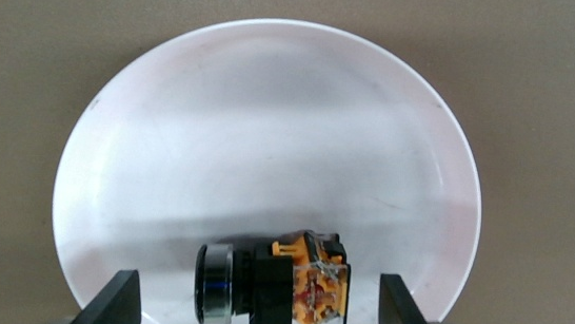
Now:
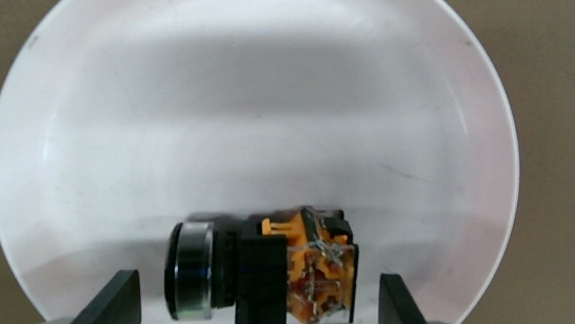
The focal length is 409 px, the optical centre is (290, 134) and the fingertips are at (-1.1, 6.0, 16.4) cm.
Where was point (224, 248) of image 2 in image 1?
[242, 266]
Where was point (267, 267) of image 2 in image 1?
[277, 282]
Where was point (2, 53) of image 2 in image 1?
[71, 112]
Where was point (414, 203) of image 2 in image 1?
[397, 227]
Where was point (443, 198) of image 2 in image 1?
[421, 224]
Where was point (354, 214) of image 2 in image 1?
[348, 236]
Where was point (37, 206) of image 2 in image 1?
[87, 229]
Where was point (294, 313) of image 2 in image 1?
[298, 320]
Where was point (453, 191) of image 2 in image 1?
[429, 218]
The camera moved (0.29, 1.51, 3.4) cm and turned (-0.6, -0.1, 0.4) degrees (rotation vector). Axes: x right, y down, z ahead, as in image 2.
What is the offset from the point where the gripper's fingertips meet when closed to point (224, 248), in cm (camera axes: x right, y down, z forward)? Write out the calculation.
Match in image 1: (242, 266)
Lens distortion: small
Corrected for the turn = (242, 266) rotated by (0.6, 0.1, -0.4) degrees = (244, 262)
Disparity in x = 244 − 224 = 20 px
Pixels from centre = 244 − 290 = -46 px
Depth = (focal length × move right − pixels from centre × move ahead) / disparity = (409 × 0.29 − (-46) × 3.4) / 20 = (118.61 − (-156.4)) / 20 = 275.01 / 20 = 13.8 cm
Right of the camera = (x − centre x) × depth / focal length = (224 − 290) × 13.8 / 409 = -2.2 cm
Down from the camera = (y − centre y) × depth / focal length = (248 − 134) × 13.8 / 409 = 3.8 cm
Offset = (right, down, depth) − fingertips = (-2.2, 3.8, 13.8) − (-1.1, 6.0, 16.4) = (-1.1, -2.2, -2.6) cm
Would closing now pinch that exact spot? no
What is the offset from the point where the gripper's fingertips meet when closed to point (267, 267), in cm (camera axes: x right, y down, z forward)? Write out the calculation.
Match in image 1: (277, 282)
Lens distortion: small
Corrected for the turn = (277, 282) rotated by (0.6, 0.1, -0.4) degrees = (279, 277)
Disparity in x = 279 − 267 = 12 px
Pixels from centre = 279 − 290 = -11 px
Depth = (focal length × move right − pixels from centre × move ahead) / disparity = (409 × 0.29 − (-11) × 3.4) / 12 = (118.61 − (-37.4)) / 12 = 156.01 / 12 = 13.0 cm
Right of the camera = (x − centre x) × depth / focal length = (267 − 290) × 13.0 / 409 = -0.7 cm
Down from the camera = (y − centre y) × depth / focal length = (267 − 134) × 13.0 / 409 = 4.2 cm
Offset = (right, down, depth) − fingertips = (-0.7, 4.2, 13.0) − (-1.1, 6.0, 16.4) = (0.4, -1.8, -3.4) cm
Would closing now pinch that exact spot? no
